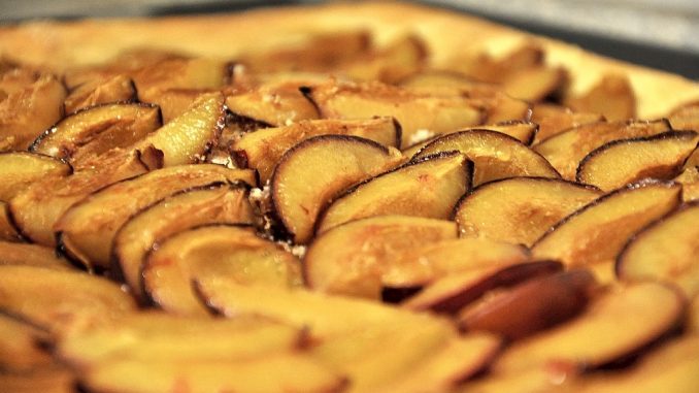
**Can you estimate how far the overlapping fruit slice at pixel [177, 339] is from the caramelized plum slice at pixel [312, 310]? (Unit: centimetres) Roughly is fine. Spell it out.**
Two centimetres.

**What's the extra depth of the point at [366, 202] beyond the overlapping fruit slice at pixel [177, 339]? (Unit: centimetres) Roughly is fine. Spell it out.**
Four centimetres.

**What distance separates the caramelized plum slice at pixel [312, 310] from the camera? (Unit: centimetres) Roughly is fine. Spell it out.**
Twenty-two centimetres.

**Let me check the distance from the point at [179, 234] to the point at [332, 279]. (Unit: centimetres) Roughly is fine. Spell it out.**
Three centimetres.

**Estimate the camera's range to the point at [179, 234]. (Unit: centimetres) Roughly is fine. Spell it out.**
Twenty-four centimetres.

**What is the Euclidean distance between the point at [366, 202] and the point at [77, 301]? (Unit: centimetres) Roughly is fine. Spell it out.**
Six centimetres.

